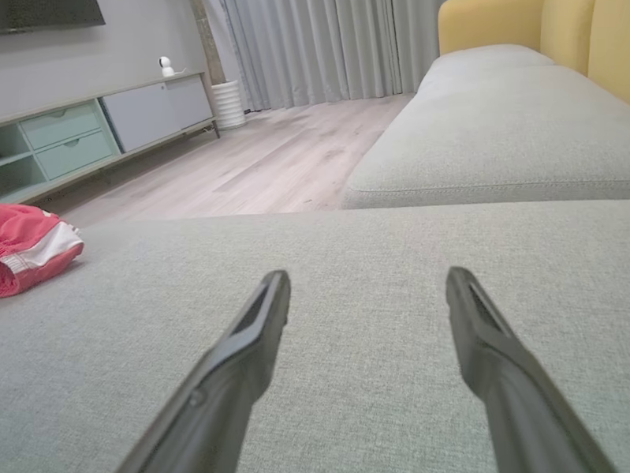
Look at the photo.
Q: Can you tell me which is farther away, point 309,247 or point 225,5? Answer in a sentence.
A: That would be point 225,5.
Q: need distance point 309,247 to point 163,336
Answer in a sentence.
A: I'd say 14.5cm.
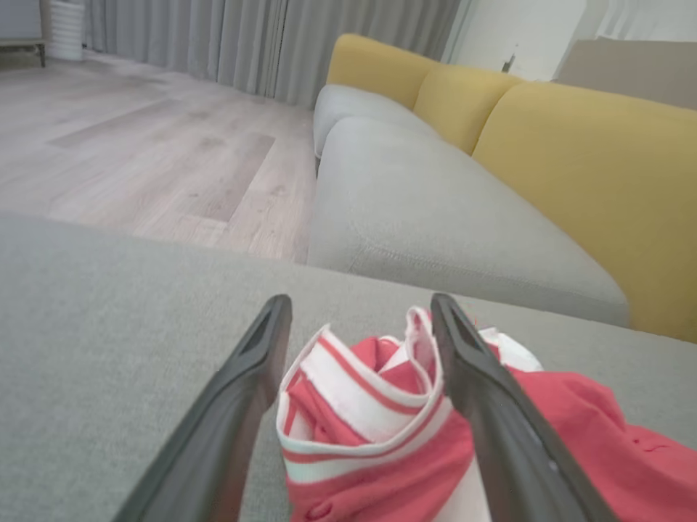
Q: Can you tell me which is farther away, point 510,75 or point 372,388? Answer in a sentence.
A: That would be point 510,75.
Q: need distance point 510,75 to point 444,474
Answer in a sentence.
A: I'd say 177.2cm.
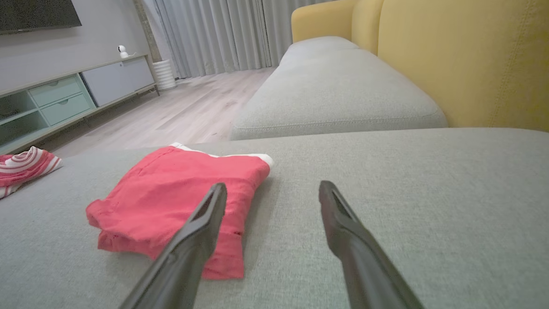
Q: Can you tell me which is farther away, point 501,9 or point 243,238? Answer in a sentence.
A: That would be point 501,9.
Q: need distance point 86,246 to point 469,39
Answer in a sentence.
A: I'd say 78.7cm.
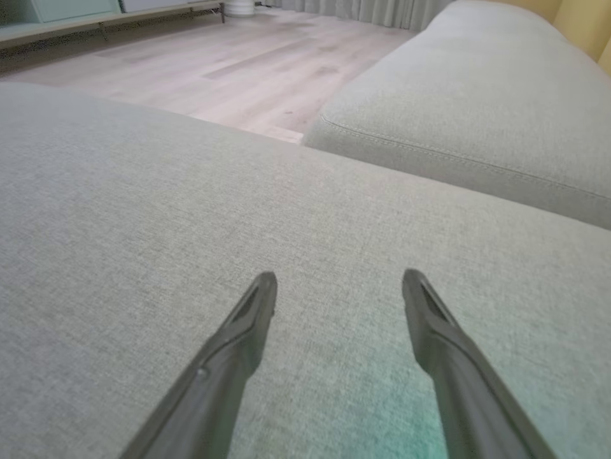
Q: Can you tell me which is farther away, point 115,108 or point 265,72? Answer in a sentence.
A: That would be point 265,72.
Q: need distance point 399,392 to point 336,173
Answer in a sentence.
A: I'd say 17.4cm.
